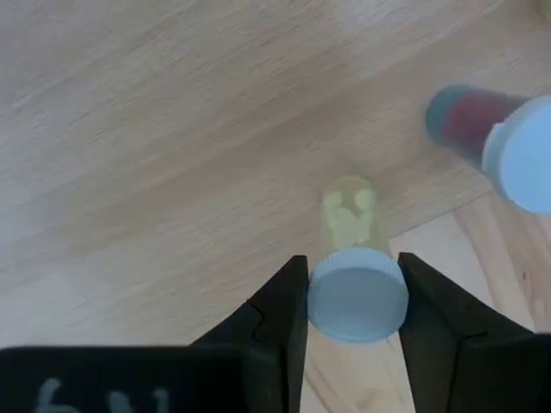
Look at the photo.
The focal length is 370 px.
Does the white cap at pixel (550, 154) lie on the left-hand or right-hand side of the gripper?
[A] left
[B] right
[B] right
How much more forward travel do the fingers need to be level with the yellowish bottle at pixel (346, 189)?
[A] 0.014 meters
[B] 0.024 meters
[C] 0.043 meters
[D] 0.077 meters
[C] 0.043 meters
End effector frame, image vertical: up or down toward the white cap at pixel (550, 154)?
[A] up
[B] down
[A] up
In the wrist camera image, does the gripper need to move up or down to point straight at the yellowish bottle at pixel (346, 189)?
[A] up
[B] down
[A] up
